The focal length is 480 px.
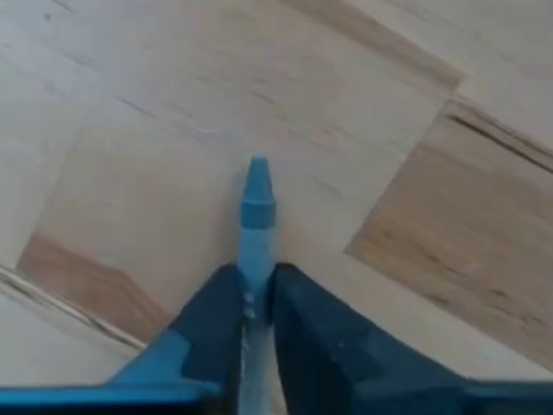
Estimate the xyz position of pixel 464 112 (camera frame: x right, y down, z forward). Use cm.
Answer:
(3.6, -1.8, 9.8)

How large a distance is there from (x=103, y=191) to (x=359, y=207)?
0.176 feet

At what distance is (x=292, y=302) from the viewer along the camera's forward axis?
87 millimetres

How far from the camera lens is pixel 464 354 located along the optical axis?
0.371 feet

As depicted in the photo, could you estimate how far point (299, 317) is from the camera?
8.1 cm

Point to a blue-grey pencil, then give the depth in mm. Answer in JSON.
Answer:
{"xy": [257, 201], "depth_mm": 97}

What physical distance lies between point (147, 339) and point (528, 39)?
9.9 centimetres

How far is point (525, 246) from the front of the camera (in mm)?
106

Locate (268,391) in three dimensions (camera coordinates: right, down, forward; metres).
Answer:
(-0.002, 0.041, 0.109)

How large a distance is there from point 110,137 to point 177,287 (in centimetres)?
3.6

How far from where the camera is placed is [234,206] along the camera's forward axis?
0.10 meters

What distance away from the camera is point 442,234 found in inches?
4.12

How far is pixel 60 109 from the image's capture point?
0.307ft

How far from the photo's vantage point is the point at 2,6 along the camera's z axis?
0.09m
